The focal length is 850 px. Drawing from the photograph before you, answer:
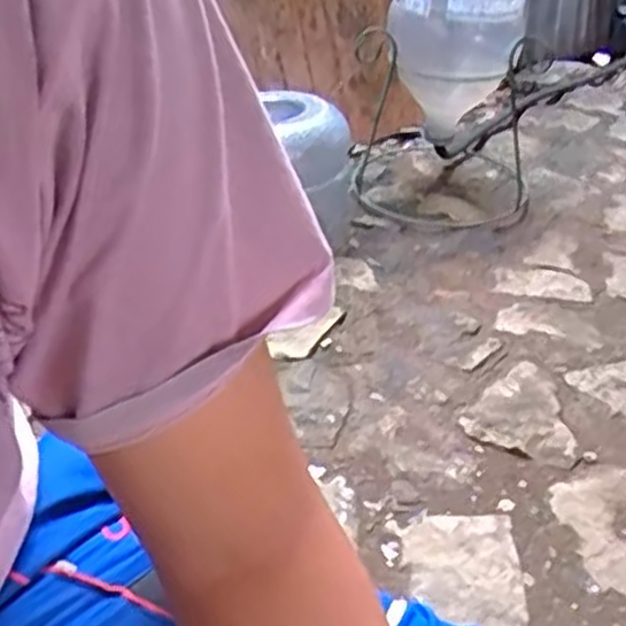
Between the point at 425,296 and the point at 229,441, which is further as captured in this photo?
the point at 425,296

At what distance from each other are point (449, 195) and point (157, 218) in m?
1.37

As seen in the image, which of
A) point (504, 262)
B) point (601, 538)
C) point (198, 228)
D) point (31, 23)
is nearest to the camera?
point (31, 23)

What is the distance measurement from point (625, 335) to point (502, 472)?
0.40m

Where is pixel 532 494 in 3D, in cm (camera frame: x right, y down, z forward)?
(27.4, 22.6, 107.0)

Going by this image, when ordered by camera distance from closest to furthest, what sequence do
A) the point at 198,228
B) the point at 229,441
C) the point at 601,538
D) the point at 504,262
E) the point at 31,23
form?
1. the point at 31,23
2. the point at 198,228
3. the point at 229,441
4. the point at 601,538
5. the point at 504,262

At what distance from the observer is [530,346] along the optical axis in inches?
52.01

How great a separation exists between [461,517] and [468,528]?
0.02m

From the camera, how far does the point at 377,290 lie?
1.43 metres

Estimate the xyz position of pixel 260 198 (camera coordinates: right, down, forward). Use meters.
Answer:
(-0.022, -0.047, 0.352)

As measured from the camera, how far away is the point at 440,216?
159.4cm

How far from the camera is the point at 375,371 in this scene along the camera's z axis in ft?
4.15

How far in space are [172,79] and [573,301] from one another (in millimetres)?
1218

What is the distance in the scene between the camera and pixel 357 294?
55.30 inches

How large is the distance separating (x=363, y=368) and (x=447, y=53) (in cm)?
57.4

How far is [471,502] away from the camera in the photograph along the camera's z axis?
1.04 metres

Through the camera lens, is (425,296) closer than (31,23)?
No

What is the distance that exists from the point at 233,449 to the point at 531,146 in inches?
66.33

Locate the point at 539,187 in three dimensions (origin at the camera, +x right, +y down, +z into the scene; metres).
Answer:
(0.459, -0.254, 1.712)

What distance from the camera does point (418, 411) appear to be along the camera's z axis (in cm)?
120.7

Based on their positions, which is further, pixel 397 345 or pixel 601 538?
pixel 397 345

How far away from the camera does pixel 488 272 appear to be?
1480 mm

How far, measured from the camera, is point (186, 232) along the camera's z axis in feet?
1.03
